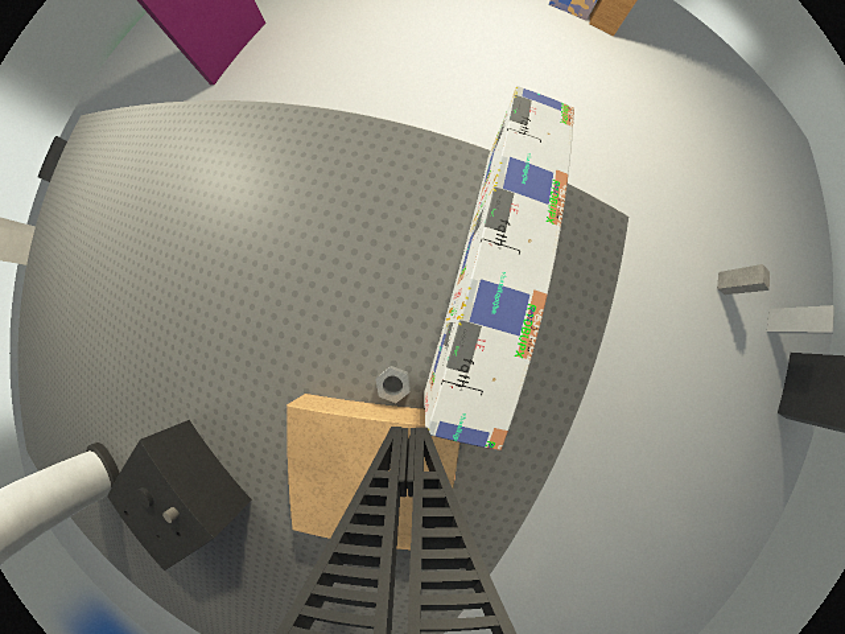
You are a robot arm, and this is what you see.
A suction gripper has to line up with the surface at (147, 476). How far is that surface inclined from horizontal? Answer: 0 deg.
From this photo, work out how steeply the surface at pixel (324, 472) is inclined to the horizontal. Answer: 0 deg.
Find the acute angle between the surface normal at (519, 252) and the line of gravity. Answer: 0 deg.
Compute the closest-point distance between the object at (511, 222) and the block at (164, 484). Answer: 22.6 cm.
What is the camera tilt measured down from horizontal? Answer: 89 deg.
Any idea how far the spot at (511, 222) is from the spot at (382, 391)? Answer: 16.2 cm.
